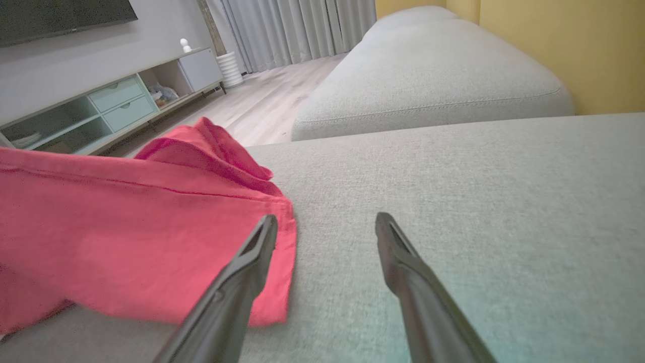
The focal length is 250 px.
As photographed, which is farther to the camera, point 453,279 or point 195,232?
point 195,232

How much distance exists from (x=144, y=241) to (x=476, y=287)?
0.685 feet

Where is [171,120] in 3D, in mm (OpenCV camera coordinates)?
(-1495, -797, 2416)

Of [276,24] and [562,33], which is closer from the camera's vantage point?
[562,33]

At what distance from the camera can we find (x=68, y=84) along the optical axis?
1709mm

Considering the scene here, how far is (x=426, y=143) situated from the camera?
26.3cm

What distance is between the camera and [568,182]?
170 millimetres

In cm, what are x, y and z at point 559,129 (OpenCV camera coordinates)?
(23.6, -7.2, 23.8)

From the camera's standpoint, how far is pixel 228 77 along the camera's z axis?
2.970m

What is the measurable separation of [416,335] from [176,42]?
11.284 feet

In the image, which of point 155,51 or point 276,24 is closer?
point 155,51

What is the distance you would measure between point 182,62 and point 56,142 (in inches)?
49.65

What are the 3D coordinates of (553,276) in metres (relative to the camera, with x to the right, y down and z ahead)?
(0.119, 0.038, 0.123)

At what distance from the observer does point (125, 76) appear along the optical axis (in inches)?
70.87

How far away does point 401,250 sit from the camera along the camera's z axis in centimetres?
8.3

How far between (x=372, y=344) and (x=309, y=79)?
8.518 feet

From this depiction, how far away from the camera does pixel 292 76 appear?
8.917 ft

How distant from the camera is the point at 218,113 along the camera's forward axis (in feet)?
7.163

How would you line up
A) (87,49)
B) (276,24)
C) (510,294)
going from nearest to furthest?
(510,294) → (87,49) → (276,24)

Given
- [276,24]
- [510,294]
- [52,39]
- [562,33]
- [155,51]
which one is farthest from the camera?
[276,24]

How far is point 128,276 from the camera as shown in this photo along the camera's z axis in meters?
0.156

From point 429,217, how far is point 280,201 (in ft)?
0.373

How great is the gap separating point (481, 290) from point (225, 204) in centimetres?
17.5
